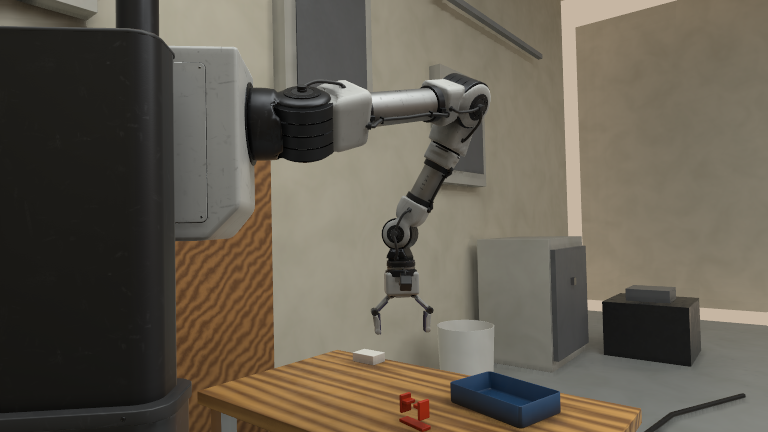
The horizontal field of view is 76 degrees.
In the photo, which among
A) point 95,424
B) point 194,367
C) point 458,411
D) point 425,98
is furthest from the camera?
point 194,367

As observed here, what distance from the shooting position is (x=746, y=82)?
5971 millimetres

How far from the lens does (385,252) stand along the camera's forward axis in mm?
3295

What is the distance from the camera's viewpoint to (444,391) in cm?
130.7

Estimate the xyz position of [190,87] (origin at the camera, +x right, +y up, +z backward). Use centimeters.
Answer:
(-26.3, 17.5, -66.8)

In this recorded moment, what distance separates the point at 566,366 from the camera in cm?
383.6

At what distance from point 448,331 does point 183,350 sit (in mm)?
1952

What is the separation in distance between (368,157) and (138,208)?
2.674 m

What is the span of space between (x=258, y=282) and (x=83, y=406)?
1.241m

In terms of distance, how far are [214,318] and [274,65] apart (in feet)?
4.915

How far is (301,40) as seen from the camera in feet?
8.588

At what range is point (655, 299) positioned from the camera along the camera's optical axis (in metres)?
4.032

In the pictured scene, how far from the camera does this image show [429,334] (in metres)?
3.670

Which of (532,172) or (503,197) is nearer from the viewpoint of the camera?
(503,197)

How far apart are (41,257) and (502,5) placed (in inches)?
198.85

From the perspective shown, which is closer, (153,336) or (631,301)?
(153,336)

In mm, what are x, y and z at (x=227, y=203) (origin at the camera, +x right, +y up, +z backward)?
(-214, 17, -671)

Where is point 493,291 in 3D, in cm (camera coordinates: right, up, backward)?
(88.8, -61.2, -398.4)

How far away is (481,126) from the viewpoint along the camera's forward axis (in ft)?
13.705

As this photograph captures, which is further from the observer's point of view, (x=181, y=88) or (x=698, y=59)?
(x=698, y=59)

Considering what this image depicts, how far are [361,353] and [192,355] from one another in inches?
21.16

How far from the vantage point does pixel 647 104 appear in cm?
664.9

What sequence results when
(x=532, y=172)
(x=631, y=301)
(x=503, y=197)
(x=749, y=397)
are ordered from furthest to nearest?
(x=532, y=172) → (x=503, y=197) → (x=631, y=301) → (x=749, y=397)
